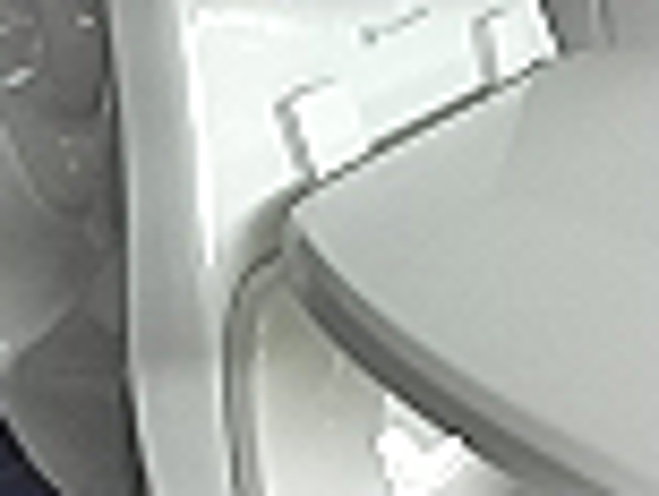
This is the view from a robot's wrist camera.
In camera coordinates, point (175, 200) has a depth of 32 centimetres.
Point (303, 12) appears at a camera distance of 36 centimetres.
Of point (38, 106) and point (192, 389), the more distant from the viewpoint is point (38, 106).
